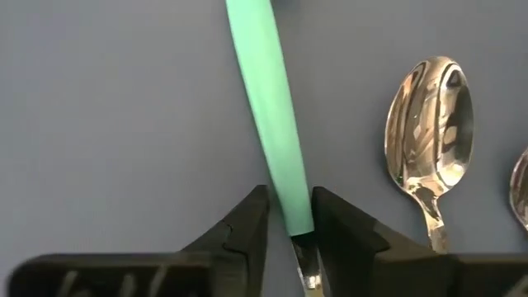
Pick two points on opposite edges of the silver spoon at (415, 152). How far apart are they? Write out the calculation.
Actual size ≈ 3.4 cm
Endpoints: (384, 150), (469, 157)
Apparent size = √((469 − 384)² + (157 − 150)²) = 85 px
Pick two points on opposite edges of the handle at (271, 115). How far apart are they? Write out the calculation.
Actual size ≈ 1.4 cm
Endpoints: (254, 119), (293, 111)
Apparent size = √((293 − 254)² + (119 − 111)²) = 40 px
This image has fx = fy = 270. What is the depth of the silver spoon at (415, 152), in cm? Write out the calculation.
Depth = focal length × actual size / apparent size = 270 × 3.4 / 85 = 10.8 cm
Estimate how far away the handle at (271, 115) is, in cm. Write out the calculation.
Depth = focal length × actual size / apparent size = 270 × 1.4 / 40 = 9.4 cm
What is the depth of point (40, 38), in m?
0.104
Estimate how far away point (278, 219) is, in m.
0.100
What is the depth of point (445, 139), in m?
0.102
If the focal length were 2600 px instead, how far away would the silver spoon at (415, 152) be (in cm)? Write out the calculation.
Depth = focal length × actual size / apparent size = 2600 × 3.4 / 85 = 104.0 cm
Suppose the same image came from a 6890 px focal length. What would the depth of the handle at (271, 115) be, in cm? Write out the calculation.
Depth = focal length × actual size / apparent size = 6890 × 1.4 / 40 = 241.2 cm
